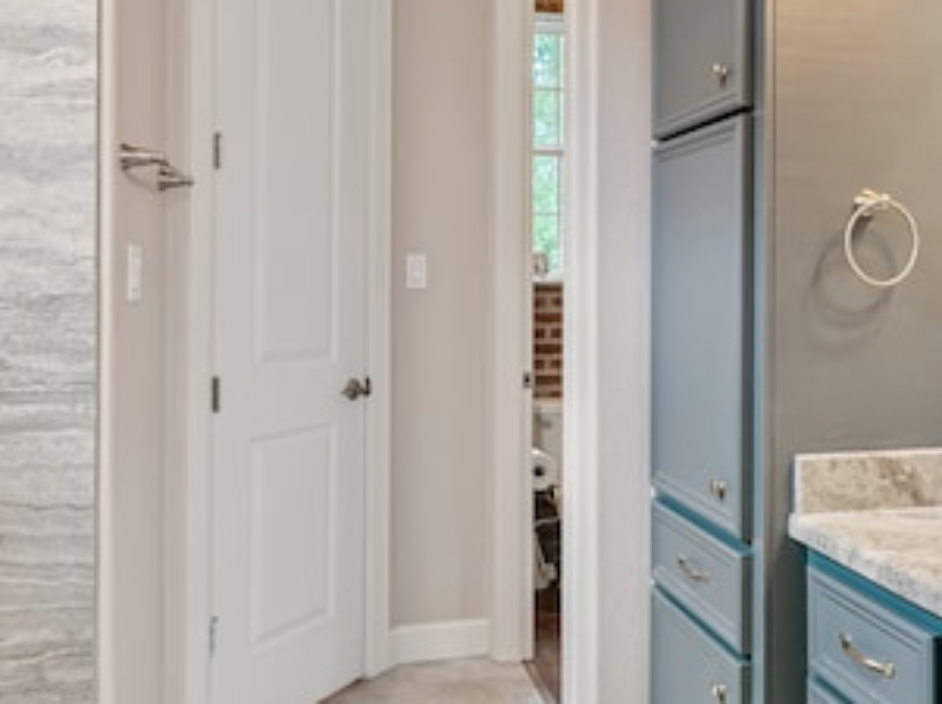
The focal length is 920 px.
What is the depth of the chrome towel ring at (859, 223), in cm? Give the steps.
Edges: (881, 191), (881, 289)
Physical size ≈ 17.1 cm
Size in the image = 289 - 191 = 98 px
Depth = focal length × physical size / size in the image = 920 × 17.1 / 98 = 160.5 cm
